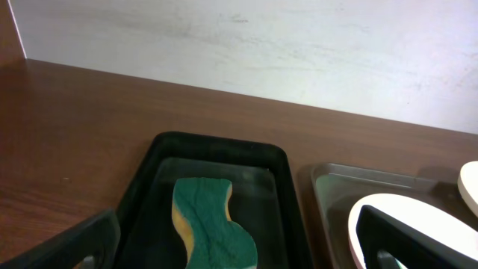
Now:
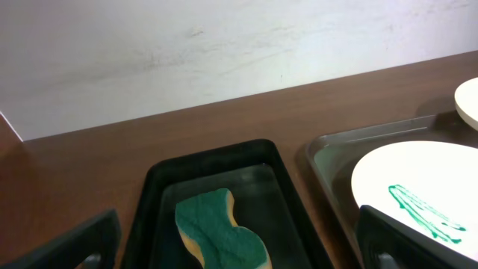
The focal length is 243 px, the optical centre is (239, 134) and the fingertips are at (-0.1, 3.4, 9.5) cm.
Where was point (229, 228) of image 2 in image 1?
[225, 220]
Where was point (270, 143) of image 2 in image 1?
[282, 153]
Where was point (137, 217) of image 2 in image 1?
[136, 178]
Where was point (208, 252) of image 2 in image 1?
[199, 237]
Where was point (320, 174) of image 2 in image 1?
[318, 198]
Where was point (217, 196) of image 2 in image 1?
[219, 185]
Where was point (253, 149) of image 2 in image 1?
[264, 152]
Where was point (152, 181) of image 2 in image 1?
[156, 147]
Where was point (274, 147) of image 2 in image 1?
[285, 158]
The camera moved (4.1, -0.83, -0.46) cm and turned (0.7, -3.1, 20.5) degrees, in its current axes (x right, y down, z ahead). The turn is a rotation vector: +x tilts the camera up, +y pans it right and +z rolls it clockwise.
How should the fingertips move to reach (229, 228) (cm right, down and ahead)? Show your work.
In image 1: (225, 220)
Lens distortion: small
Corrected for the turn = (225, 220) rotated by (-0.7, 3.1, -20.5) degrees = (270, 221)
Parallax in x = 270 - 229 = 41 px
Pixels from centre = 270 - 239 = 31 px
Depth = (focal length * move right - pixels from centre * move ahead) / parallax = (243 * 4.1 - 31 * (-0.46)) / 41 = (996.3 - (-14.26)) / 41 = 1010.56 / 41 = 24.6 cm
Right of the camera = (x - centre x) * depth / focal length = (229 - 239) * 24.6 / 243 = -1.0 cm
Down from the camera = (y - centre y) * depth / focal length = (228 - 134) * 24.6 / 243 = 9.5 cm
Offset = (right, down, depth) - fingertips = (-1.0, 9.5, 24.6) - (-0.1, 3.4, 9.5) = (-0.9, 6.1, 15.1) cm
Between the fingers? no
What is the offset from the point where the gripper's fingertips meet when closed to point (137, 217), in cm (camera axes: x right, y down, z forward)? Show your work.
In image 1: (136, 178)
Lens distortion: small
Corrected for the turn = (136, 178) rotated by (-0.7, 3.1, -20.5) degrees = (173, 211)
Parallax in x = 173 - 137 = 36 px
Pixels from centre = 173 - 239 = -66 px
Depth = (focal length * move right - pixels from centre * move ahead) / parallax = (243 * 4.1 - (-66) * (-0.46)) / 36 = (996.3 - 30.36) / 36 = 965.94 / 36 = 26.8 cm
Right of the camera = (x - centre x) * depth / focal length = (137 - 239) * 26.8 / 243 = -11.2 cm
Down from the camera = (y - centre y) * depth / focal length = (217 - 134) * 26.8 / 243 = 9.2 cm
Offset = (right, down, depth) - fingertips = (-11.2, 9.2, 26.8) - (-0.1, 3.4, 9.5) = (-11.1, 5.8, 17.3) cm
Between the fingers? no
